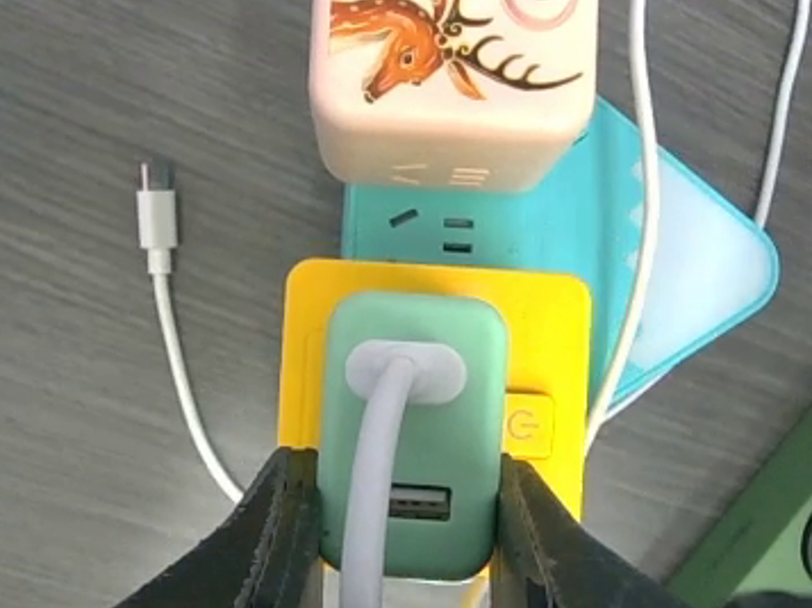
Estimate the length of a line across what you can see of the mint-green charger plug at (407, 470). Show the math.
Physical size ≈ 4.1 cm
Edges: (400, 577), (421, 294)
Size in the image = √((421 − 400)² + (577 − 294)²) = 284 px
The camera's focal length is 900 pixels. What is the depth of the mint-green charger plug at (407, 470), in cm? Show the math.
Depth = focal length × physical size ÷ size in the image = 900 × 4.1 ÷ 284 = 13.0 cm
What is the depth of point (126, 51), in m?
0.242
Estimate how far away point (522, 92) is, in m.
0.172
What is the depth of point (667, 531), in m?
0.307
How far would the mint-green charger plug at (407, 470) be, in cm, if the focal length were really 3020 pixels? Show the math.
Depth = focal length × physical size ÷ size in the image = 3020 × 4.1 ÷ 284 = 43.6 cm
